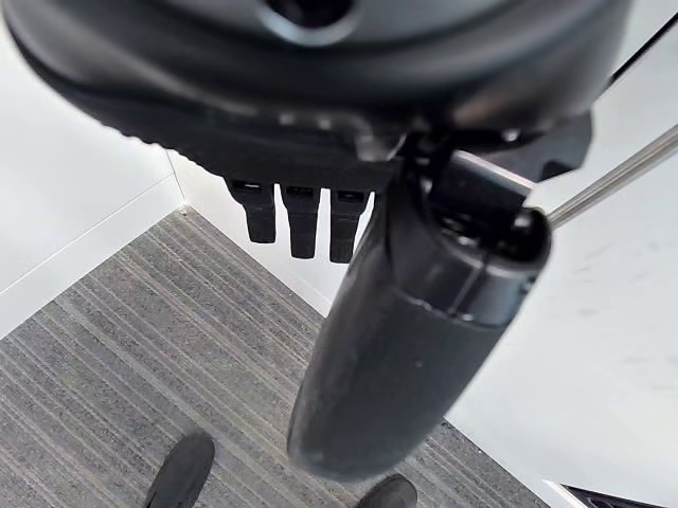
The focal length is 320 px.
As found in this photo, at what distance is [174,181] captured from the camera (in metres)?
0.63

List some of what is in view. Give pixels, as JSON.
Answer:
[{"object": "striped grey floor", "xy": [128, 350]}]

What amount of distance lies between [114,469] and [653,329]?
2.335 ft

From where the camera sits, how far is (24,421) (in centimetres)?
50.4

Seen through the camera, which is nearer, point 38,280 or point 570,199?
point 570,199

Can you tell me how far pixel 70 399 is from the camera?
53.2 cm

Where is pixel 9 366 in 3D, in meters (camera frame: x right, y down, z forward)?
(-0.573, 0.171, 0.524)

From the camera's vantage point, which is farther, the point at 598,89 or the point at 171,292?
the point at 171,292

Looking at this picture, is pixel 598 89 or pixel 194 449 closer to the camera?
pixel 598 89

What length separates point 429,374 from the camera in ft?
0.21

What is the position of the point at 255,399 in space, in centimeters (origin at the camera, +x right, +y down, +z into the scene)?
(-18.2, 25.2, 59.9)

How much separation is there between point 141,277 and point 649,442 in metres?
0.78

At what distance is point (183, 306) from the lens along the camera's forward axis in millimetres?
630

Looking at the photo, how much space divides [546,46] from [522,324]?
273 mm

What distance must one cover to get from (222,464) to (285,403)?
13.6 centimetres

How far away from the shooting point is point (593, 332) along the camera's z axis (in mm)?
229

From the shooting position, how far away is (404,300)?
0.193ft

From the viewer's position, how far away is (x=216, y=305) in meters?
0.65
